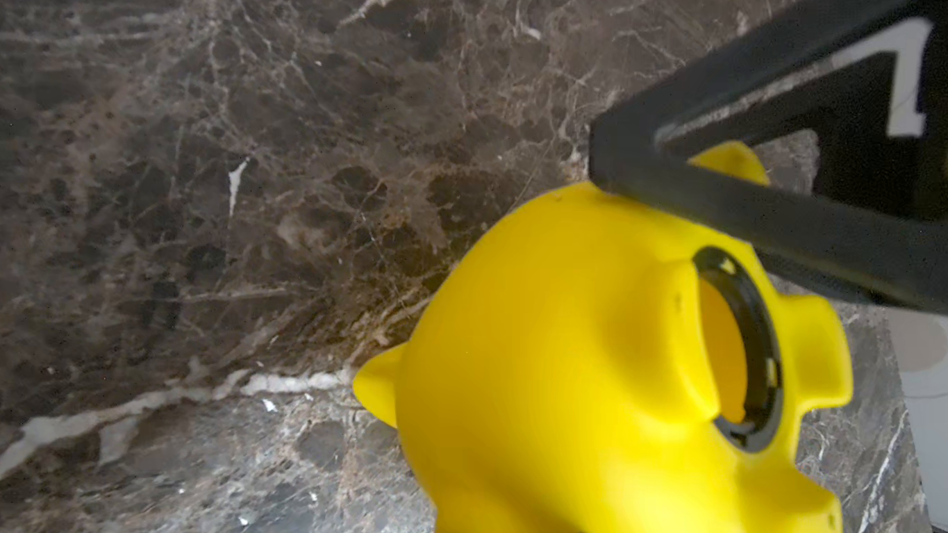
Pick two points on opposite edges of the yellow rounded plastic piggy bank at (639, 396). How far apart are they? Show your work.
True size: about 11.9 cm
Endpoints: (402, 448), (848, 352)
Size in the image = sqrt((848 - 402)^2 + (448 - 352)^2) = 456 px
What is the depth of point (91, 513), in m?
0.129
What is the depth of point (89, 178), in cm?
13.1
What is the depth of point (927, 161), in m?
0.085
